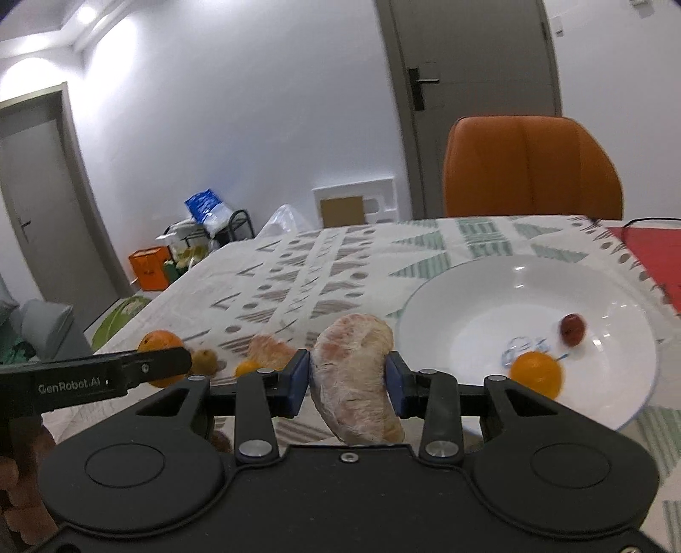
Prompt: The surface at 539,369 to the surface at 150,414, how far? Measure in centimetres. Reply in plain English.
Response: Taking depth into account, the surface at 539,369 and the surface at 150,414 are 20 cm apart.

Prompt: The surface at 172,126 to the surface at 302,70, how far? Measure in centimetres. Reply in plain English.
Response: Taking depth into account, the surface at 172,126 and the surface at 302,70 are 99 cm apart.

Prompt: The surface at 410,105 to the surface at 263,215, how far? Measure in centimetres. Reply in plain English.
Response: Taking depth into account, the surface at 410,105 and the surface at 263,215 are 109 cm apart.

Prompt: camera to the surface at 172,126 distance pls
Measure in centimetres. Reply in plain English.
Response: The camera is separated from the surface at 172,126 by 171 cm.

